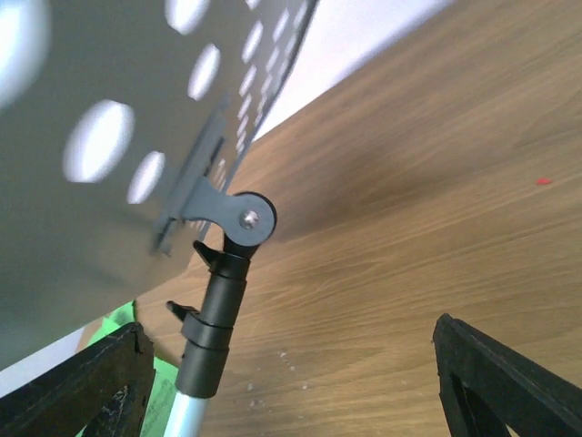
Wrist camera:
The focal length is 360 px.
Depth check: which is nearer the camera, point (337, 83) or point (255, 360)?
Point (255, 360)
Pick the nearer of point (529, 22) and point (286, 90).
Point (529, 22)
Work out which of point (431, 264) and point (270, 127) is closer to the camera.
Point (431, 264)
